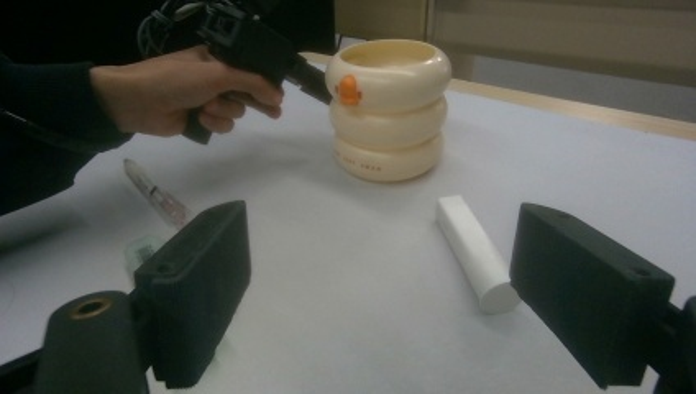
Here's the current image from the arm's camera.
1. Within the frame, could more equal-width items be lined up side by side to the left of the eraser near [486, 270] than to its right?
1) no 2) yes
2
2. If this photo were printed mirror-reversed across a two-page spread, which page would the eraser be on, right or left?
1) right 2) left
2
